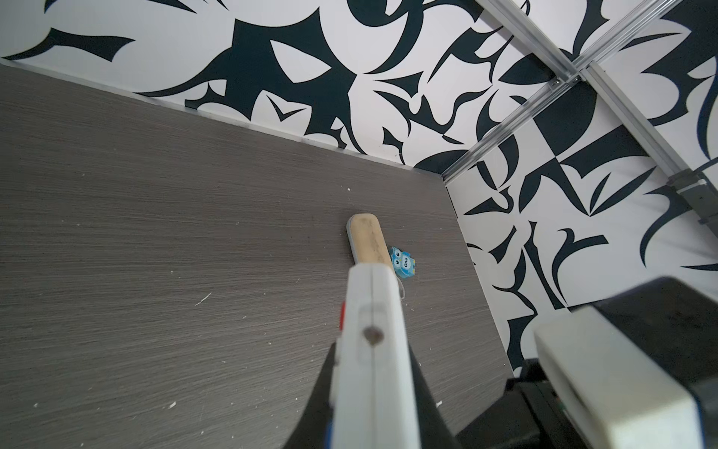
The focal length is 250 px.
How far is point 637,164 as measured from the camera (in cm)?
53.0

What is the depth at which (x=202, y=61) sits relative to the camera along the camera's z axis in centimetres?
44.9

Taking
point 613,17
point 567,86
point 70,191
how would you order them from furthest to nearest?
point 567,86
point 613,17
point 70,191

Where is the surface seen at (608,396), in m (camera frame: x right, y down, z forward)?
(0.062, 0.044, 0.065)

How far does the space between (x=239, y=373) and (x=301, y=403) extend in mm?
101

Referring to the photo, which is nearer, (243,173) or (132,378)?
(132,378)

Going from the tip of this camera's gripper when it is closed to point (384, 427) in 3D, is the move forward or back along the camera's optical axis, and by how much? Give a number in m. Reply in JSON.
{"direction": "back", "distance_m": 0.041}

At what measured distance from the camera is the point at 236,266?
1.332ft

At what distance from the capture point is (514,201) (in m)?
0.73

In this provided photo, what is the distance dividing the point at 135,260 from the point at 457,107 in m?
0.73

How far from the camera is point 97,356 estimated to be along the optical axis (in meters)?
0.29

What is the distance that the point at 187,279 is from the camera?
364 mm

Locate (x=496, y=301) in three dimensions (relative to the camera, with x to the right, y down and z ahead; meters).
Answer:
(0.385, 0.242, 0.754)

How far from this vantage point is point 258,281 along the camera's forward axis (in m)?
0.41

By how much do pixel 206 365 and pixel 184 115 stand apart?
41.0 centimetres

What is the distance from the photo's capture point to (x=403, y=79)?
0.57m

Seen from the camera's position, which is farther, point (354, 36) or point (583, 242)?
point (583, 242)

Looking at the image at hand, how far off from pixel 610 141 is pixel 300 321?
0.75 metres

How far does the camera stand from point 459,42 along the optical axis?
52.4cm

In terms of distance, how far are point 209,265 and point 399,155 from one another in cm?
57.8

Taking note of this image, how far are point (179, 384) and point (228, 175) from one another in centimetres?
30.9

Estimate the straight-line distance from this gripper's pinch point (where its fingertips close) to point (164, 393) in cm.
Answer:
35.4

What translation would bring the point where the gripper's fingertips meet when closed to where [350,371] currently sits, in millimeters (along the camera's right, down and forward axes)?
(-4, -13, -29)

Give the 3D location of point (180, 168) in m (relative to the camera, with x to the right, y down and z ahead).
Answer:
(-0.320, -0.073, 0.427)

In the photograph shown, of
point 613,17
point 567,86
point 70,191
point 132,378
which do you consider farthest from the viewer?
point 567,86

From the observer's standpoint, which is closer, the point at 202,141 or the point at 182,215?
the point at 182,215

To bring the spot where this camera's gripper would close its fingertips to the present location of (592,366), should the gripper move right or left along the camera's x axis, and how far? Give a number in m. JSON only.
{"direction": "right", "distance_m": 0.064}
